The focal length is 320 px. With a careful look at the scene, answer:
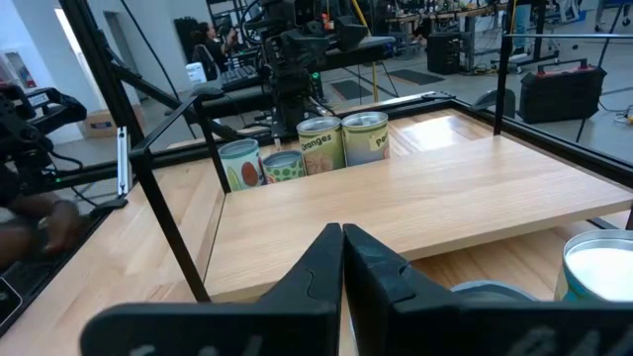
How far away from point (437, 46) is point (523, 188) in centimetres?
421.8

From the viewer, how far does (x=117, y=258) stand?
424mm

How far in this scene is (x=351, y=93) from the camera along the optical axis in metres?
3.561

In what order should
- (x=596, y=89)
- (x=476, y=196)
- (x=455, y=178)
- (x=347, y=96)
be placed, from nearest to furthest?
(x=476, y=196)
(x=455, y=178)
(x=596, y=89)
(x=347, y=96)

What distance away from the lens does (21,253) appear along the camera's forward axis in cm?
45.0

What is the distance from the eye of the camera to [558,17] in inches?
136.83

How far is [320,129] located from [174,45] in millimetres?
4501

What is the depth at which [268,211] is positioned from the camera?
37.9 centimetres

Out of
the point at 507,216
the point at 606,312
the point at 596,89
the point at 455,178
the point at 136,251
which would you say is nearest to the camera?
the point at 606,312

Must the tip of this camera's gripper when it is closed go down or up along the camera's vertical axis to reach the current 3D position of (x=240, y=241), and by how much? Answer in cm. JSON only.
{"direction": "down", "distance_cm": 4.7}

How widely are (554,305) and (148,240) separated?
49.6cm

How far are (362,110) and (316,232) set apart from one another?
0.571m

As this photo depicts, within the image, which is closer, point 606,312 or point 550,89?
point 606,312

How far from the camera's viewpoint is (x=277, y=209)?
0.381 m

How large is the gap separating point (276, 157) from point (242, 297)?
0.273 metres

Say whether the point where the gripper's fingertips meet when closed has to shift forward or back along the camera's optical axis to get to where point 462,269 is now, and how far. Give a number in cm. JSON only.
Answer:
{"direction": "forward", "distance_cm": 19.2}

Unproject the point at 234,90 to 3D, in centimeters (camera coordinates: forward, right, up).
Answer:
(106.0, -26.0, 29.3)

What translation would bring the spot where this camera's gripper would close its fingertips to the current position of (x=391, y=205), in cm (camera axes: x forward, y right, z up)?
(24.3, 7.4, -1.0)

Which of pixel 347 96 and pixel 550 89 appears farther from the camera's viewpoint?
pixel 347 96

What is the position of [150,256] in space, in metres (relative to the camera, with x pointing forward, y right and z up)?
(0.414, -0.211, -0.101)

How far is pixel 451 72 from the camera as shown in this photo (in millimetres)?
4109

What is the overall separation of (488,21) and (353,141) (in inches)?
174.27

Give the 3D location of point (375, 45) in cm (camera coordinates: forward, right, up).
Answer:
(97.6, 18.9, 40.6)

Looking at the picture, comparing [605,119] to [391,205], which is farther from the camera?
[605,119]

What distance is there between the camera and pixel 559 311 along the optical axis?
0.035 meters

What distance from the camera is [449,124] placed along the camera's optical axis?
2.155 feet

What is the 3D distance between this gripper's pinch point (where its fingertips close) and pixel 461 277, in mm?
234
